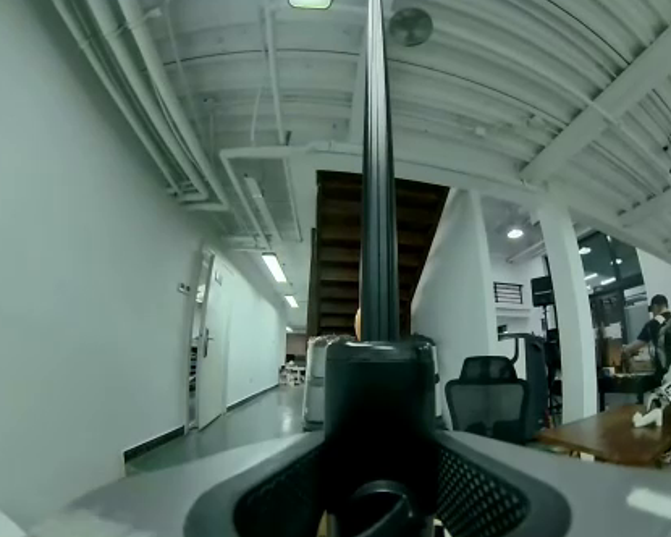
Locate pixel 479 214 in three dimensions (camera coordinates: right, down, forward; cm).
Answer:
(125.7, -51.6, 194.9)

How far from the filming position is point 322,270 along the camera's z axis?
3.001 meters

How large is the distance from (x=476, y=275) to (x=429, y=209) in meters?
0.934

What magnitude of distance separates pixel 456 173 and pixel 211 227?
9.277ft

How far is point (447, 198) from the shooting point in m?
2.309

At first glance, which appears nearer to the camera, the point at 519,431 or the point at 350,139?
the point at 519,431

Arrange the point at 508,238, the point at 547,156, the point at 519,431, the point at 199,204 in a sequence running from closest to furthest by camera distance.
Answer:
1. the point at 519,431
2. the point at 547,156
3. the point at 199,204
4. the point at 508,238

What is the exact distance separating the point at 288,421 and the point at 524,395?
8.360ft

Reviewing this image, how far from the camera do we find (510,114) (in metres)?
1.463

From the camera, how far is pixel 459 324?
1.967m

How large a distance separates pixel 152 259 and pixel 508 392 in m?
2.861

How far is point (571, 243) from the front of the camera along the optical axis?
164.9cm

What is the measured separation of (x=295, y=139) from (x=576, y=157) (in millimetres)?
2562

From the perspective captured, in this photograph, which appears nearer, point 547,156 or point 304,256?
point 547,156

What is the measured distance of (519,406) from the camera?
1.017 meters

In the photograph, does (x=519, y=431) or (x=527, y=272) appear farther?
(x=527, y=272)

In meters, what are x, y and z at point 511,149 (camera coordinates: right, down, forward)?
(1.498, -1.108, 1.756)

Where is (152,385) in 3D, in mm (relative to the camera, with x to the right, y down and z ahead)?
(-1631, 954, 1756)

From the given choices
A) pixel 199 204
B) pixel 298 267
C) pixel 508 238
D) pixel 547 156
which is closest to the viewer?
pixel 547 156

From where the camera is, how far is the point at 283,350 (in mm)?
4113

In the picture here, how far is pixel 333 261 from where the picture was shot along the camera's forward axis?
2.868 meters

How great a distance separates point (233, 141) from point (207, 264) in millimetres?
1533

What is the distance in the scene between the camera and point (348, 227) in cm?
261.9
